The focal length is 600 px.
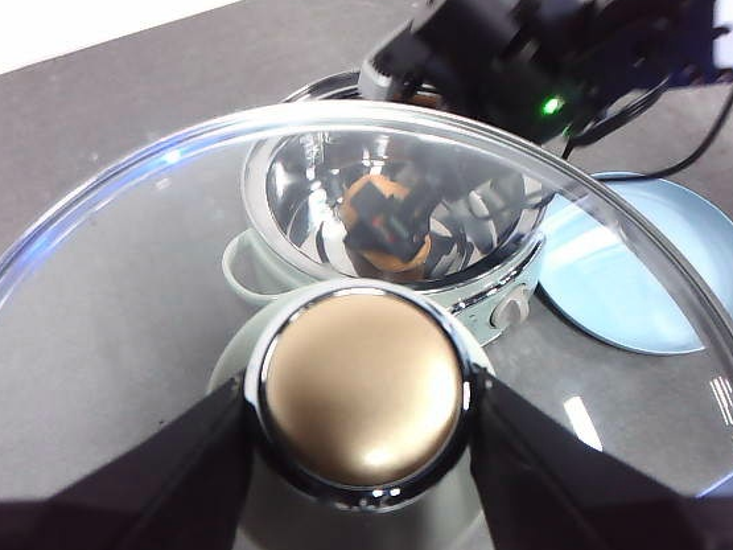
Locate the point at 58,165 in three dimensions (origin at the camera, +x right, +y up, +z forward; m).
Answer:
(-0.344, 0.122, 0.669)

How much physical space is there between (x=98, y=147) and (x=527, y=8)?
54.1 cm

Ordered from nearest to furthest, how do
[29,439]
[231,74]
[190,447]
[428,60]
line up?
[190,447] → [428,60] → [29,439] → [231,74]

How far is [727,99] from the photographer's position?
0.700 meters

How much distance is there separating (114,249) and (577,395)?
45.6cm

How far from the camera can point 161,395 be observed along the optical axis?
1.669 feet

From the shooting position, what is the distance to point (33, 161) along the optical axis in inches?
26.49

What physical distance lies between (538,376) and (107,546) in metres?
0.481

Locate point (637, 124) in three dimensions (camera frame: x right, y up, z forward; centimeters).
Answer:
(30.7, 17.0, 68.4)

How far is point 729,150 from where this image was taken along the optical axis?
0.659 m

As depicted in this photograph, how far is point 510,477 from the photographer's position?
0.099 m

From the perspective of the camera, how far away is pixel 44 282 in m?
0.578

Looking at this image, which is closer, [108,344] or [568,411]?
[568,411]

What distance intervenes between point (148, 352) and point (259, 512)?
45.1 centimetres

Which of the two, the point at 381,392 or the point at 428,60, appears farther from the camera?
the point at 428,60

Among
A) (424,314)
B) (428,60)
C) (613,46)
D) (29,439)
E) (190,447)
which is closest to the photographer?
(190,447)

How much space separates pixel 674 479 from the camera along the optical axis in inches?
18.27

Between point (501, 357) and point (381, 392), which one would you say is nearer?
point (381, 392)

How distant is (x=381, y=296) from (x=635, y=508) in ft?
0.201

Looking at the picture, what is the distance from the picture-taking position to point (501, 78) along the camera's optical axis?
327 millimetres

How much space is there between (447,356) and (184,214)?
557mm

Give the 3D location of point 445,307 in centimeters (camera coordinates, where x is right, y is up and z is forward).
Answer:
(5.5, -2.2, 41.6)

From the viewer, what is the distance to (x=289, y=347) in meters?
0.111
